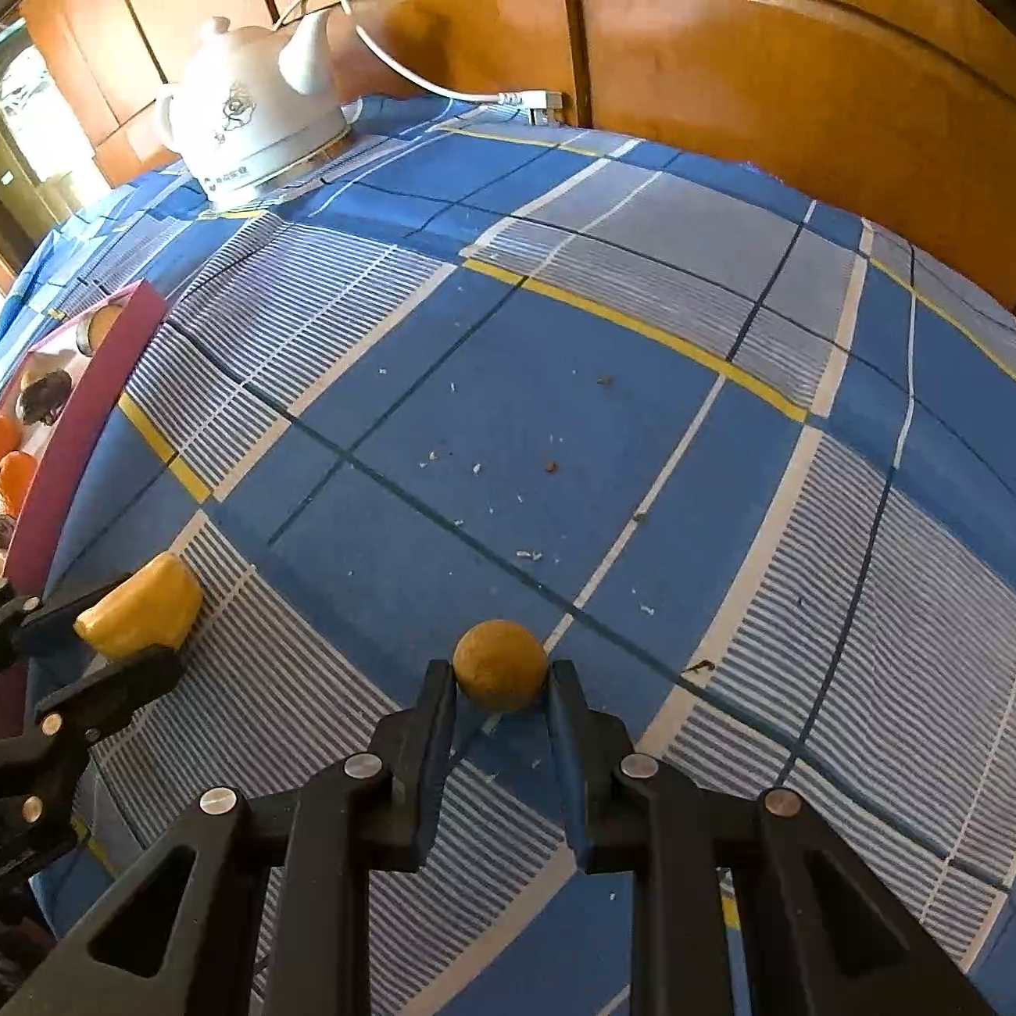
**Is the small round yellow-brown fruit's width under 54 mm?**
Yes

